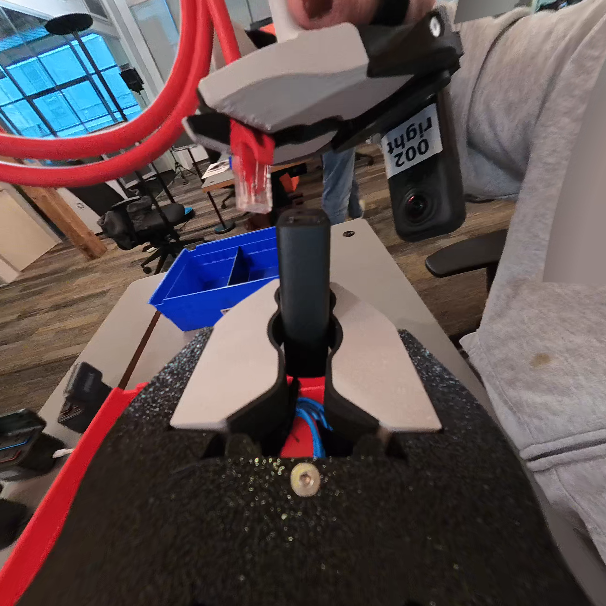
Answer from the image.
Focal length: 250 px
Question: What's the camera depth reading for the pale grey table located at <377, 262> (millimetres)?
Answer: 584 mm

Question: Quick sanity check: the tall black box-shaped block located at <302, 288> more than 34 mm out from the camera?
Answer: yes

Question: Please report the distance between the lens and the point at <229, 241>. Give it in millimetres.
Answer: 633 mm

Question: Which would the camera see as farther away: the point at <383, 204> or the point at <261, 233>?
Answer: the point at <383, 204>

